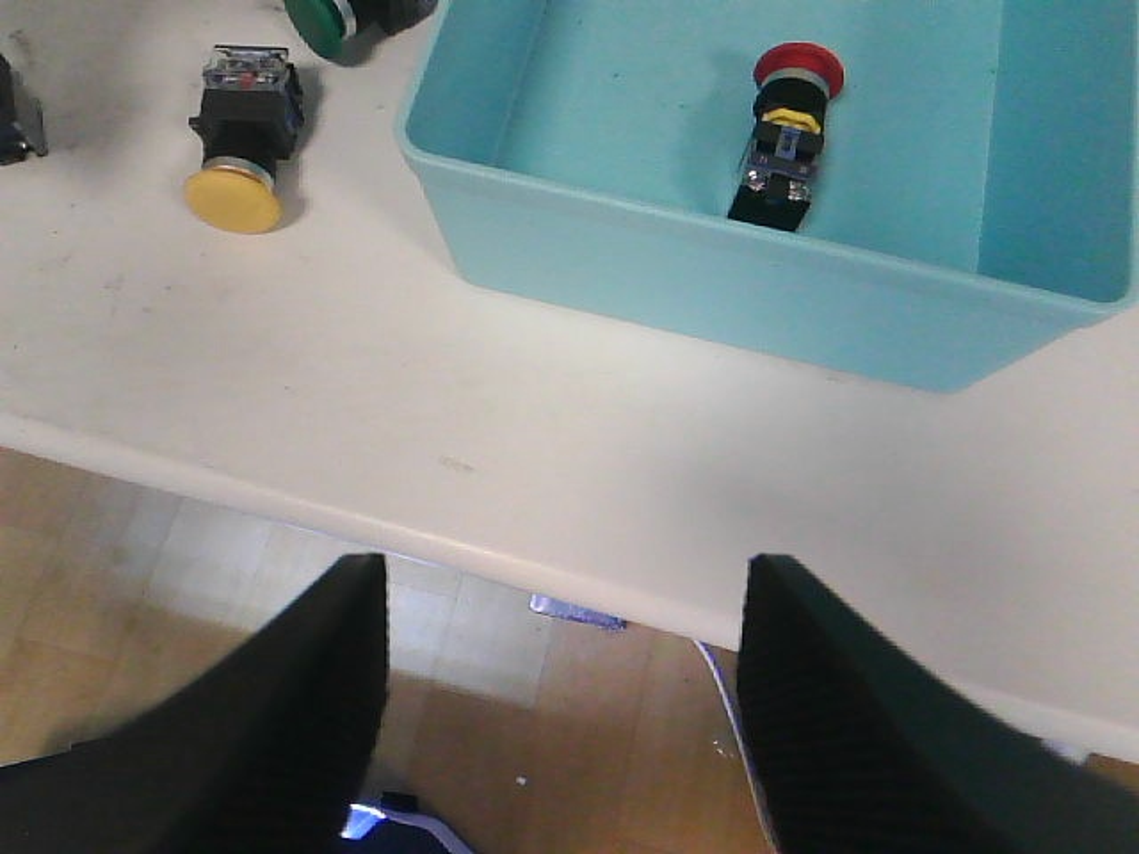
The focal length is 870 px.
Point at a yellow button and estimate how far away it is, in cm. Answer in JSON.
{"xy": [226, 196], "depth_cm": 36.4}
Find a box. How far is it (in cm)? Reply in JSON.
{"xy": [575, 132], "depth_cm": 40.1}
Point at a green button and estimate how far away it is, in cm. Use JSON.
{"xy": [323, 40], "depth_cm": 40.1}
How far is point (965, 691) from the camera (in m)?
0.33
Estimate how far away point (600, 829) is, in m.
1.04
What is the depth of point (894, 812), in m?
0.07
